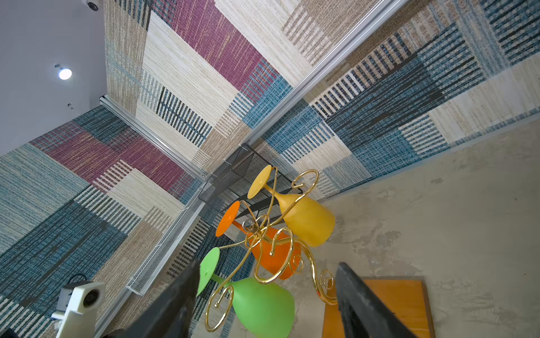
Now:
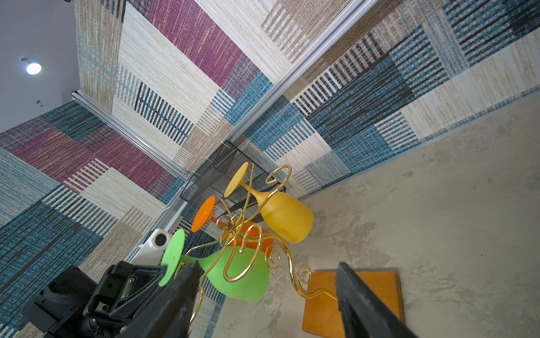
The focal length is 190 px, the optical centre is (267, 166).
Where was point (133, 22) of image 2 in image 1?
[157, 30]
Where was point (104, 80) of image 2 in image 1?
[129, 85]
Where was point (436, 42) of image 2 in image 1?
[472, 40]
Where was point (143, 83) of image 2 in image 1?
[164, 87]
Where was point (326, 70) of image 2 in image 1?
[348, 72]
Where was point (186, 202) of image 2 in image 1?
[203, 203]
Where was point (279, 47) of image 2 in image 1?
[299, 50]
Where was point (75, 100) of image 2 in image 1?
[103, 104]
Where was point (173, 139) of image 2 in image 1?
[192, 142]
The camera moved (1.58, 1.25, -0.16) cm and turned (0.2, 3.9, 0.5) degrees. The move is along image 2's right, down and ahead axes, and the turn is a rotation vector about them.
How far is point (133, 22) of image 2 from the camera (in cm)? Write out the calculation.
Match in image 1: (157, 30)
Lens distortion: small, but non-square pixels can throw off triangulation
Estimated depth: about 53.2 cm
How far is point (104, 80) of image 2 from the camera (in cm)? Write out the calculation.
Match in image 1: (129, 85)
Lens distortion: small
Corrected for the turn = (129, 85) rotated by (-0.2, -3.9, -0.5) degrees = (108, 83)
Parallax in x = 108 - 104 = 4 px, too small to triangulate
Estimated depth: about 70.3 cm
